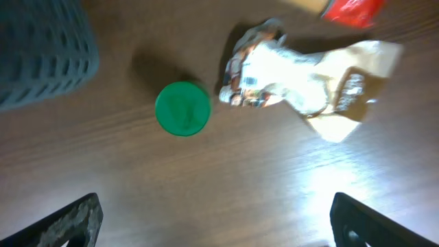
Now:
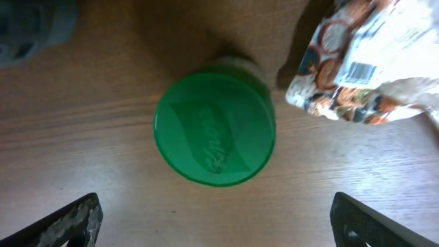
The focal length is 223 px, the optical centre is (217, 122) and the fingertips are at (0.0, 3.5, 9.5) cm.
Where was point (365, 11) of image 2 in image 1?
[244, 54]
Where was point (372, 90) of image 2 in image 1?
[260, 90]
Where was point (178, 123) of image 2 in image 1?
[167, 107]
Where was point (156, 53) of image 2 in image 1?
[146, 82]
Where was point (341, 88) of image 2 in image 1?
[243, 89]
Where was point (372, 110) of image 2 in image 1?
[262, 100]
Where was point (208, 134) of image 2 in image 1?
[181, 110]
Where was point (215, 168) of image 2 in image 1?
[185, 126]
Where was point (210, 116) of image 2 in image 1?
[181, 101]
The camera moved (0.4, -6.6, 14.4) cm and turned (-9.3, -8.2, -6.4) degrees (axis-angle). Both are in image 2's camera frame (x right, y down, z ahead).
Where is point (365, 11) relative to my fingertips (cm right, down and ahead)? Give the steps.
Match in image 1: (244, 54)
Lens distortion: small
Without the rotation = (244, 54) rotated by (9.3, 8.2, 6.4) degrees = (291, 15)
Disparity in x = 291 - 365 = -74 px
Pixels from centre = 291 - 217 = 74 px
Depth = (focal length * move right - pixels from centre * move ahead) / disparity = (223 * 0.4 - 74 * 14.4) / (-74) = (89.2 - 1065.6) / (-74) = -976.4 / (-74) = 13.2 cm
Right of the camera: about 8.9 cm
Down from the camera: about -6.6 cm
From the fingertips = (right, down, depth) - fingertips = (8.9, -6.6, 13.2) - (0.0, 3.5, 9.5) = (8.9, -10.1, 3.7) cm
Between the fingers? no
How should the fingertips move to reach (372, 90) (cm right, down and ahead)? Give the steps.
Match in image 1: (260, 90)
Lens distortion: small
Without the rotation = (260, 90) rotated by (9.3, 8.2, 6.4) degrees = (302, 57)
Disparity in x = 302 - 372 = -70 px
Pixels from centre = 302 - 217 = 85 px
Depth = (focal length * move right - pixels from centre * move ahead) / disparity = (223 * 0.4 - 85 * 14.4) / (-70) = (89.2 - 1224) / (-70) = -1134.8 / (-70) = 16.2 cm
Right of the camera = (x - centre x) * depth / focal length = (372 - 217) * 16.2 / 223 = 11.3 cm
Down from the camera = (y - centre y) * depth / focal length = (90 - 122) * 16.2 / 223 = -2.3 cm
From the fingertips = (right, down, depth) - fingertips = (11.3, -2.3, 16.2) - (0.0, 3.5, 9.5) = (11.3, -5.8, 6.7) cm
Between the fingers? no
